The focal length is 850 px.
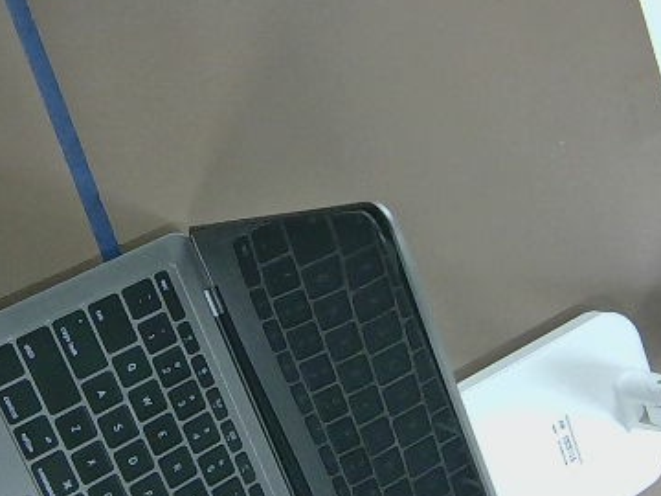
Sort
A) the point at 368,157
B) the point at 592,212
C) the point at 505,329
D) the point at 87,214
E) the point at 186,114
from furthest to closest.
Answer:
the point at 592,212
the point at 505,329
the point at 368,157
the point at 186,114
the point at 87,214

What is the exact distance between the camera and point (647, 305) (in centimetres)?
59.9

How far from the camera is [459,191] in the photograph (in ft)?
1.737

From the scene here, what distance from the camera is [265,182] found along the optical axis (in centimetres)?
46.7

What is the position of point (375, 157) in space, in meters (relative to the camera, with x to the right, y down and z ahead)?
(0.026, -0.053, 0.502)

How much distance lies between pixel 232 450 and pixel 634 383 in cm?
26.3

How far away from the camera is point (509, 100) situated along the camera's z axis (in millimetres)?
550

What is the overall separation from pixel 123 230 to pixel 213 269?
0.050m

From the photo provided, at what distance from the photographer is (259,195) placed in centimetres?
46.5

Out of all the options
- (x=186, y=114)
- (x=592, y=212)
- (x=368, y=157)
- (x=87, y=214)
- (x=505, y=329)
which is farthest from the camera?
(x=592, y=212)

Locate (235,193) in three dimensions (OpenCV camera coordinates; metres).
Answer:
(-0.051, -0.029, 0.458)

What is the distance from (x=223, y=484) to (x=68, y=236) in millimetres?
152

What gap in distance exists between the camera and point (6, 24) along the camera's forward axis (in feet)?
1.326

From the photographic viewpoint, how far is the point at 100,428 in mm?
414

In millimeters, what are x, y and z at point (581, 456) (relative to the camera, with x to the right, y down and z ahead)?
(157, 131, 548)

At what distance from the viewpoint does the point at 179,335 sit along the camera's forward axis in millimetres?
436

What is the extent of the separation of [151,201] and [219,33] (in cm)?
9.8

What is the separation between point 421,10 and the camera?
0.521 metres

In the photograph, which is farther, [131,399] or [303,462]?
[303,462]

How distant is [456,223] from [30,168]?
0.254 meters

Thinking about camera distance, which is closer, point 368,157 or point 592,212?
point 368,157

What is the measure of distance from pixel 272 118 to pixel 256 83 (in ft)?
0.068

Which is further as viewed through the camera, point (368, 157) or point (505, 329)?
point (505, 329)
